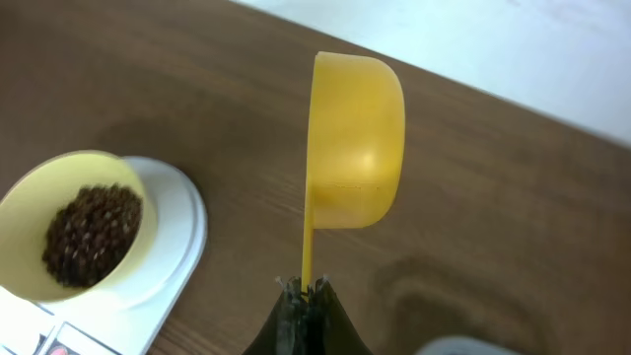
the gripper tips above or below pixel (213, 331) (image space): Above.
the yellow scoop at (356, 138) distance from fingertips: 0.052 m.
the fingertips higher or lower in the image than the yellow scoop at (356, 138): Lower.
